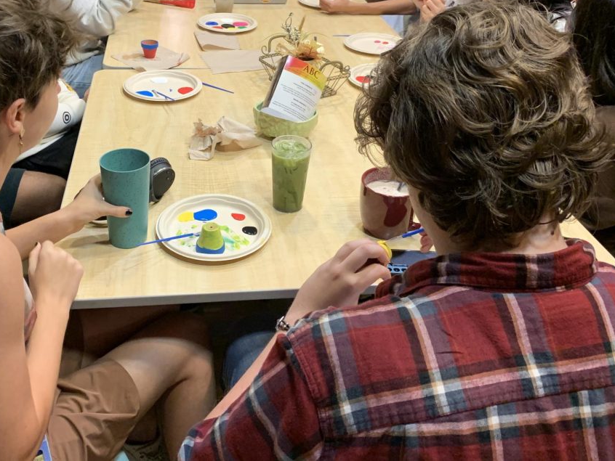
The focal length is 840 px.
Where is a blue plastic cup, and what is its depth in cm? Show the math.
Pixel: (127, 194)
Endpoints: (123, 148), (131, 247)
Span in pixels = √((131 - 123)² + (247 - 148)²) = 99 px
Real span ≈ 19.0 cm
Distance from the camera = focal length · real span / span in pixels = 840 · 19.0 / 99 = 161.2 cm
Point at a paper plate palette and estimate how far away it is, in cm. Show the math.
Pixel: (221, 213)
Endpoints: (155, 224), (270, 227)
Span in pixels = √((270 - 155)² + (227 - 224)²) = 115 px
Real span ≈ 23.5 cm
Distance from the camera = focal length · real span / span in pixels = 840 · 23.5 / 115 = 171.7 cm
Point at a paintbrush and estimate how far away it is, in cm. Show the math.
Pixel: (168, 239)
Endpoints: (134, 246), (199, 233)
Span in pixels = √((199 - 134)² + (246 - 233)²) = 66 px
Real span ≈ 13.0 cm
Distance from the camera = focal length · real span / span in pixels = 840 · 13.0 / 66 = 165.5 cm
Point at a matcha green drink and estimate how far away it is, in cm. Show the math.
Pixel: (289, 172)
Endpoints: (286, 211), (292, 134)
Span in pixels = √((292 - 286)² + (211 - 134)²) = 77 px
Real span ≈ 15.8 cm
Distance from the camera = focal length · real span / span in pixels = 840 · 15.8 / 77 = 172.4 cm
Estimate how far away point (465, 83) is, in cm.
113.6
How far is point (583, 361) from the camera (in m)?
1.054
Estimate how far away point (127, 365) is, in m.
1.630
